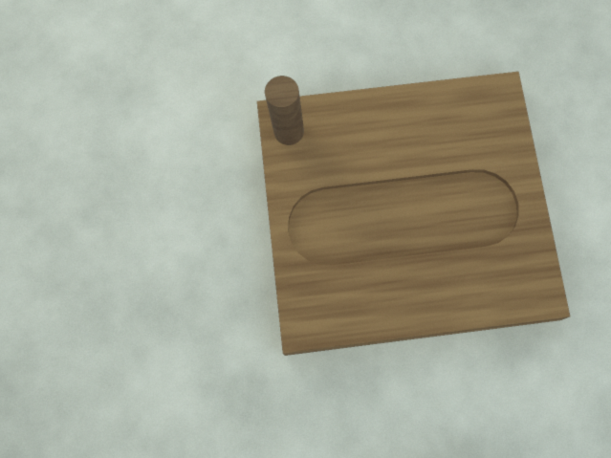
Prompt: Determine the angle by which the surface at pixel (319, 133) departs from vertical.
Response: 90°.

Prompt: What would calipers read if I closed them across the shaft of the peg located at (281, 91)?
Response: 20 mm.

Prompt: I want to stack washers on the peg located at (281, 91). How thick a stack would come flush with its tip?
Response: 60 mm.

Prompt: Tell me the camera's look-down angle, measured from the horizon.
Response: 75°.

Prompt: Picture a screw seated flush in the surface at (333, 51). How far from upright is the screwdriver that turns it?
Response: 0°.

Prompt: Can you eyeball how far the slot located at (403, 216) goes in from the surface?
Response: 5 mm.

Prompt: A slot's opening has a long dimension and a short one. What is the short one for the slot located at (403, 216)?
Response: 52 mm.

